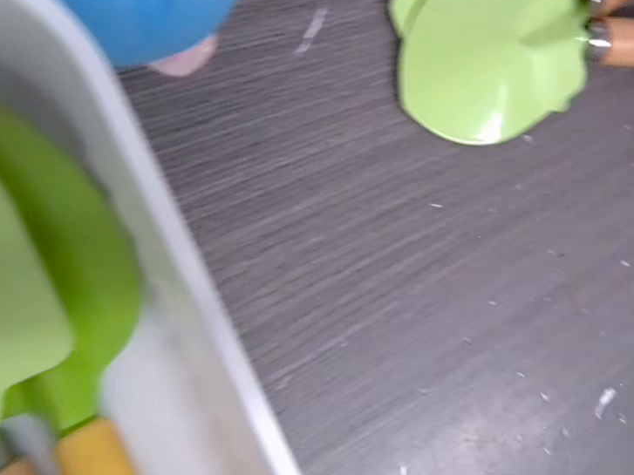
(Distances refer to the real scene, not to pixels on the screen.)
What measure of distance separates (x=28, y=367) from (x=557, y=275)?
0.21 m

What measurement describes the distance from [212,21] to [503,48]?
0.13 metres

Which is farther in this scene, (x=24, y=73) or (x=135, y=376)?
(x=135, y=376)

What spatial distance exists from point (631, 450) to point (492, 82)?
18.0cm

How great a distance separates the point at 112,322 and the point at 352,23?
0.14 meters

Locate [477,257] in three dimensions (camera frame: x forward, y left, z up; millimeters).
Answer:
(253, -72, -8)

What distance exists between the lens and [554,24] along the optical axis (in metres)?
0.26

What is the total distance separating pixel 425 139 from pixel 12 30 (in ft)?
0.51

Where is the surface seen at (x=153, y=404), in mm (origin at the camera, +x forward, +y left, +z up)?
(204, 52, -51)

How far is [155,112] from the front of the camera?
0.702 ft

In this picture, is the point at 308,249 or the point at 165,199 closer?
the point at 165,199

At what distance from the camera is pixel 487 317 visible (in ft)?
0.83

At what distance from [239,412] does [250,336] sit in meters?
0.07

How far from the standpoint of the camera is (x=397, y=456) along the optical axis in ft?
0.77

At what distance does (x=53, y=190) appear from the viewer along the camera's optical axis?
17.1cm

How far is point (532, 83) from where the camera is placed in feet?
0.83

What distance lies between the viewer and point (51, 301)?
16.7 centimetres

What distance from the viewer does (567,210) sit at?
0.27 m

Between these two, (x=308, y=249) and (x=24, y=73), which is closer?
(x=24, y=73)

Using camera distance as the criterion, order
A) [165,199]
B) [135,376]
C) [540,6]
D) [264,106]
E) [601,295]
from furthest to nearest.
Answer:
[601,295]
[540,6]
[264,106]
[135,376]
[165,199]

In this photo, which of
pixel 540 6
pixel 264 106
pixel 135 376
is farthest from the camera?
pixel 540 6

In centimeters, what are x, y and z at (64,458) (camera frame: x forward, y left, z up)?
(17.5, 6.8, -5.7)

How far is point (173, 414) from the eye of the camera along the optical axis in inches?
8.11
